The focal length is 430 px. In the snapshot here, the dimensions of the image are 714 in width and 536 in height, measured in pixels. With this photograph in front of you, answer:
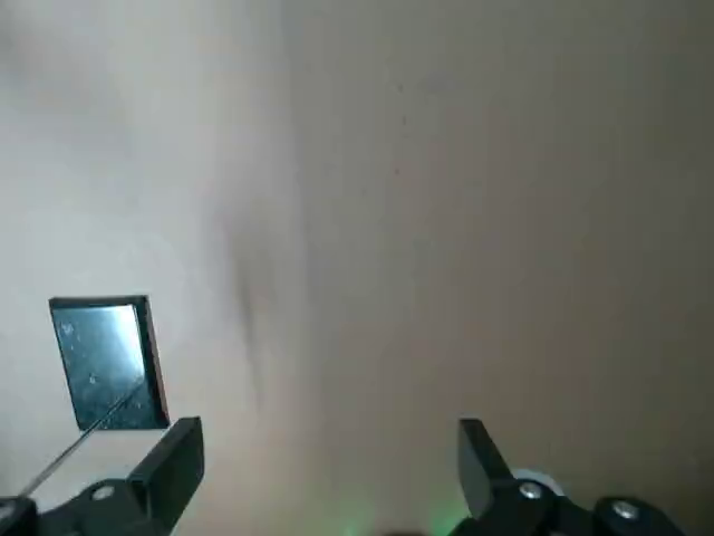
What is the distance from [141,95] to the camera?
0.523 m

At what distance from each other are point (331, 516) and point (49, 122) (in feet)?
2.263

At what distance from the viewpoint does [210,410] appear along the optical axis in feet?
2.095

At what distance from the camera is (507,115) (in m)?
0.523

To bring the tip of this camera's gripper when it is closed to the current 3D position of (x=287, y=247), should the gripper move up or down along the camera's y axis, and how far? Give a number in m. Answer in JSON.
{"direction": "up", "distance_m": 0.084}

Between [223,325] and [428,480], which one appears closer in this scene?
[223,325]

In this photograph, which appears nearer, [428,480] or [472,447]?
[472,447]

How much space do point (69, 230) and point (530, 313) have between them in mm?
630

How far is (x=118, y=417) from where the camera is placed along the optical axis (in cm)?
62.7

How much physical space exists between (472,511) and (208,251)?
519 mm

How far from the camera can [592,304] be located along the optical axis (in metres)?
0.587

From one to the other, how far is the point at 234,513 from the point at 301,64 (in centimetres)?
67.3

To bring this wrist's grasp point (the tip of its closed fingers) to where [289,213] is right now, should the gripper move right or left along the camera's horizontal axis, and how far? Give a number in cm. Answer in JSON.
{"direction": "left", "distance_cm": 8.1}

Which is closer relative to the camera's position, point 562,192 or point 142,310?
point 562,192

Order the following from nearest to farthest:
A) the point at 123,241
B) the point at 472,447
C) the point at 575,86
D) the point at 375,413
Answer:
the point at 472,447
the point at 575,86
the point at 123,241
the point at 375,413

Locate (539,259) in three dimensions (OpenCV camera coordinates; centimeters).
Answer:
(24.0, -1.4, 57.1)

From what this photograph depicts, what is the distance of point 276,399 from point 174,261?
0.243 m

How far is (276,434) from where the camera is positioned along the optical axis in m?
0.649

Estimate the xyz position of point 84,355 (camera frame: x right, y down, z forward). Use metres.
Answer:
(-0.385, 0.120, 0.601)

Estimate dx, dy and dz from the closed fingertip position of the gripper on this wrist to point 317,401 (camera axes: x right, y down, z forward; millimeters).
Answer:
(-52, 138, 477)

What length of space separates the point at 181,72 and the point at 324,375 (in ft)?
1.430

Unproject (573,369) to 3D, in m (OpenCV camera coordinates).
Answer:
(0.308, 0.142, 0.613)

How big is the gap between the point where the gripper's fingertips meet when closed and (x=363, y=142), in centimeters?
43.5

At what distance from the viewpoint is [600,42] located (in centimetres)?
50.0

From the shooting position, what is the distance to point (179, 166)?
54.5cm

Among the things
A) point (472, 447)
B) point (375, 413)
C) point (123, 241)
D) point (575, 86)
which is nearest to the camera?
point (472, 447)

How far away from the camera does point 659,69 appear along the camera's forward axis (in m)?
0.507
